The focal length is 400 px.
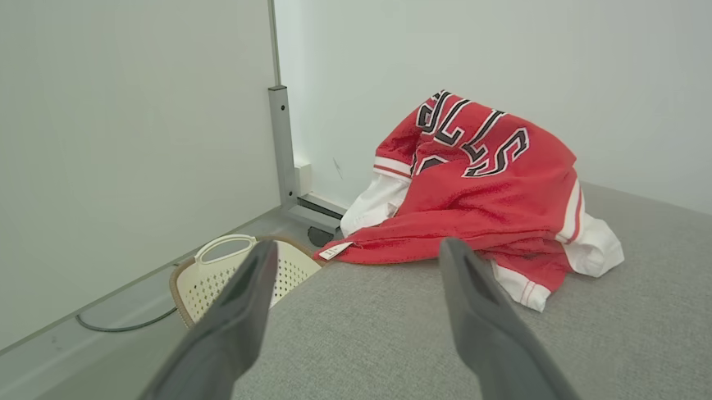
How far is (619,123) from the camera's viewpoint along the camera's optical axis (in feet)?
2.053

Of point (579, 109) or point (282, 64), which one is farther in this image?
point (282, 64)

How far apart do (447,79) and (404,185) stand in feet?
1.428

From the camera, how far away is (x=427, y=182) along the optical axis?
0.380m

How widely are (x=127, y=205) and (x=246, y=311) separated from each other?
0.756m

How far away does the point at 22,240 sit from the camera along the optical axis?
23.59 inches

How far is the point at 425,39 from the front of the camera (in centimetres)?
79.3

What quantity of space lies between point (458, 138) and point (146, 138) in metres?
0.593

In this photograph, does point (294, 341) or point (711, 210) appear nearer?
point (294, 341)

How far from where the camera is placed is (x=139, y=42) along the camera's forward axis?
0.683 m

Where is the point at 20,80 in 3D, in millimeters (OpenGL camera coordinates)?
(-477, 171, -562)

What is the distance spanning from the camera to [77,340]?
28.38 inches

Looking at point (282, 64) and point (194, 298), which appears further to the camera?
point (282, 64)

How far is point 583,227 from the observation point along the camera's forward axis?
32.4 centimetres

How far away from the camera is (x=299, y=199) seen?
1.087m

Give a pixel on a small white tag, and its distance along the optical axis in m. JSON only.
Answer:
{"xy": [337, 250], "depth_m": 0.412}

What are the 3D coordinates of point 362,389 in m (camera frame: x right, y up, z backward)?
(0.004, -0.128, -0.255)

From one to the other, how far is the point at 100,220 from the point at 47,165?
4.92 inches
